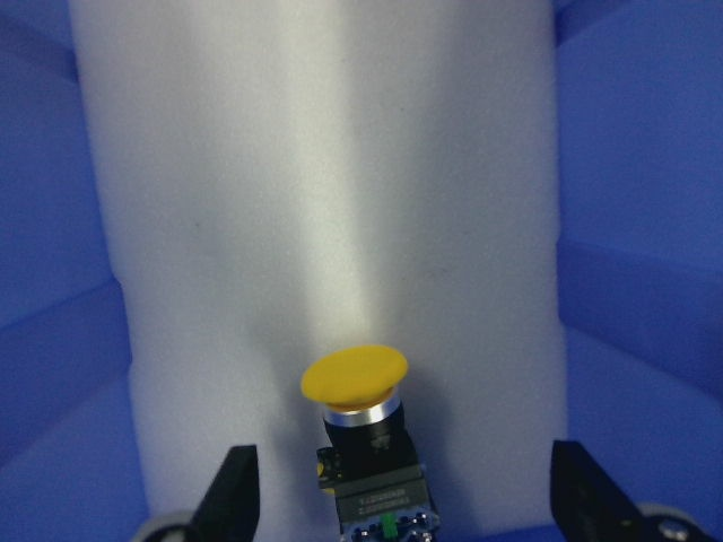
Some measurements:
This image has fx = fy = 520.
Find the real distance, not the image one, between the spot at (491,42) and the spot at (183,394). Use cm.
18.1 cm
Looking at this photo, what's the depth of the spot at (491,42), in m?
0.195 m
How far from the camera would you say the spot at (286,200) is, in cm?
19.9 cm
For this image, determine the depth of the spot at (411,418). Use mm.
215 mm
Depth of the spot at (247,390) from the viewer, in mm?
209 mm
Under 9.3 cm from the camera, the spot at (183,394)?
No
